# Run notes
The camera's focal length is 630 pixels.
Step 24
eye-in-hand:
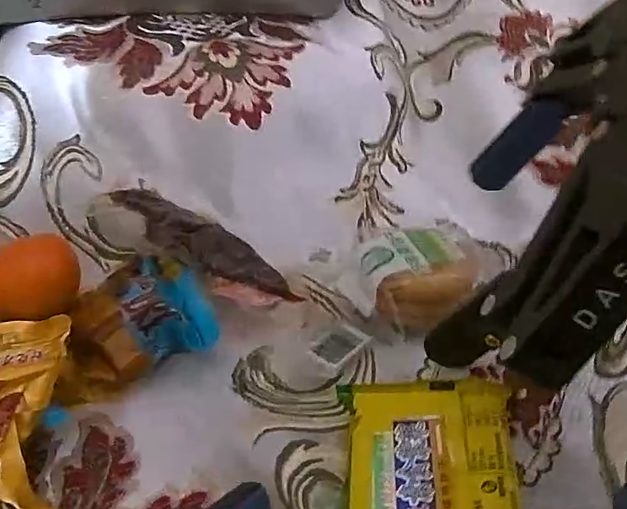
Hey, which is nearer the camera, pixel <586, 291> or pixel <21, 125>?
Pixel <586, 291>, it seems.

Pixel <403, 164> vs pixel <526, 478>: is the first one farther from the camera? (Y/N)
Y

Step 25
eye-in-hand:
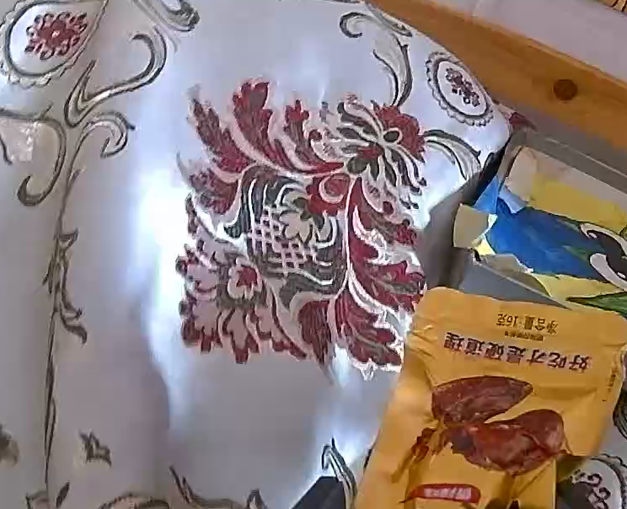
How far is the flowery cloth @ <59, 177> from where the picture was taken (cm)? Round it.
That's 27 cm.

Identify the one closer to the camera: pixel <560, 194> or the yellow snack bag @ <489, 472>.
The closer one is the yellow snack bag @ <489, 472>.

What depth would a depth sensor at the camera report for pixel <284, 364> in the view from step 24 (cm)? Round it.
23 cm from the camera.

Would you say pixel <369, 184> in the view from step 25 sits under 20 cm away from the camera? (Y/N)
N

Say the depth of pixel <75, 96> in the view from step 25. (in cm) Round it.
Roughly 29 cm.

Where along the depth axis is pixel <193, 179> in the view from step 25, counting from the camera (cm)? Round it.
29 cm or so.

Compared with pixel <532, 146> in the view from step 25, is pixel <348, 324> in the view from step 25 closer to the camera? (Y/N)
Y

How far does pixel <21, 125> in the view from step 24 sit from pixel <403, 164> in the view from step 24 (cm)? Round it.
Estimated: 20 cm.

